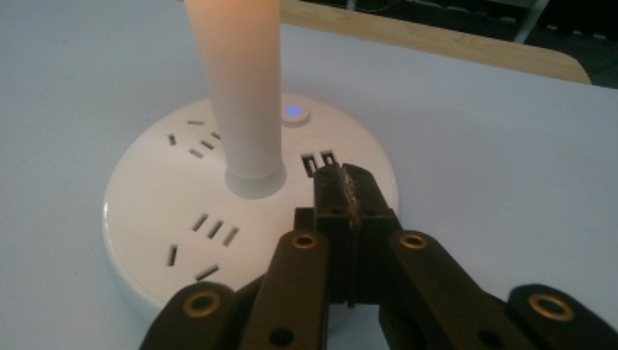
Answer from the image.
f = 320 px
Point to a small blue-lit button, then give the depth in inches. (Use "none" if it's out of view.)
x=296, y=111, 6.0 inches

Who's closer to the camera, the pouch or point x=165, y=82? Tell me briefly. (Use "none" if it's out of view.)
none

